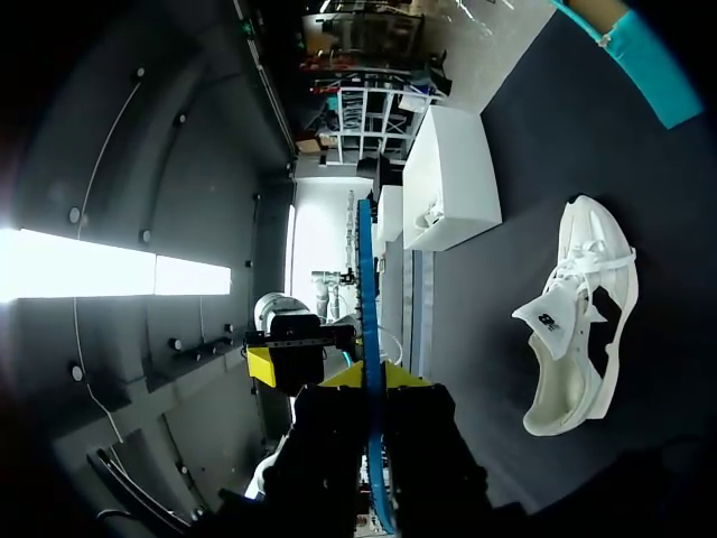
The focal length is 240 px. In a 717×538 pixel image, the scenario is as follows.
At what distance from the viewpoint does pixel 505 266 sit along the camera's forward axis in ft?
1.425

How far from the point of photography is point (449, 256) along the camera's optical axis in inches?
29.23

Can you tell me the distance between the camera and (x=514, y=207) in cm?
39.5

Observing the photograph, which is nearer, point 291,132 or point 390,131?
point 390,131

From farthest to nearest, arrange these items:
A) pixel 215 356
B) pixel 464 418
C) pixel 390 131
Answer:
1. pixel 390 131
2. pixel 215 356
3. pixel 464 418

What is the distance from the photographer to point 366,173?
14.401ft

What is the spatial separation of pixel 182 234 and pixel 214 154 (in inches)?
54.16

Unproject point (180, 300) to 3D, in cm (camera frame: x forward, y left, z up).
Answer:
(230.0, 255.7, -33.1)

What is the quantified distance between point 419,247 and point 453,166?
32.6 centimetres

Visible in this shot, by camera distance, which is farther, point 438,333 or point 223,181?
point 223,181

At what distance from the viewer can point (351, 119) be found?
3.130 metres

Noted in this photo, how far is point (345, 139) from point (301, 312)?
487.6 centimetres

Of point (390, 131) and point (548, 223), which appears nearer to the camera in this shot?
point (548, 223)

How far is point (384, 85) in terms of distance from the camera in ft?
7.900

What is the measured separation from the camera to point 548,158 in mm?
277

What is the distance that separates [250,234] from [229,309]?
5.383ft

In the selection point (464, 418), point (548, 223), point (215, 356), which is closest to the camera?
point (548, 223)

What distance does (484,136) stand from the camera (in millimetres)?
455

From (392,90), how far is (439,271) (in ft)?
9.635

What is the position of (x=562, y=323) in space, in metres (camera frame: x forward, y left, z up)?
(0.162, -0.172, -0.044)

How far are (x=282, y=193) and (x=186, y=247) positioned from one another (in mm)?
2720

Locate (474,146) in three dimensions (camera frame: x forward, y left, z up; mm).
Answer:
(447, -227, 297)

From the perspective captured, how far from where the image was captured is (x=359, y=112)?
9.774 feet
